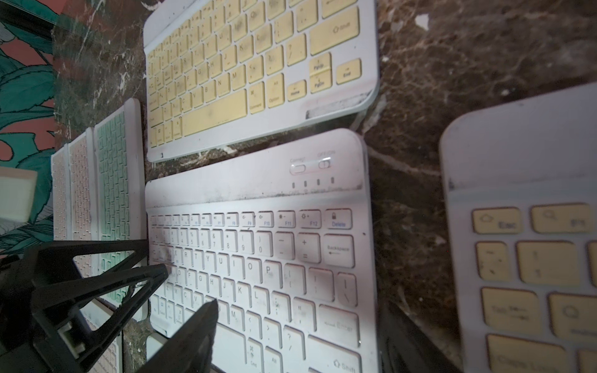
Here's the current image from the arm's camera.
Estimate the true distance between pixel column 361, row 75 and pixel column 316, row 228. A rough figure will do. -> 8 cm.
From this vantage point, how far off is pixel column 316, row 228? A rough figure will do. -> 11 cm.
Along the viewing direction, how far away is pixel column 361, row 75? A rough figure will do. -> 11 cm.
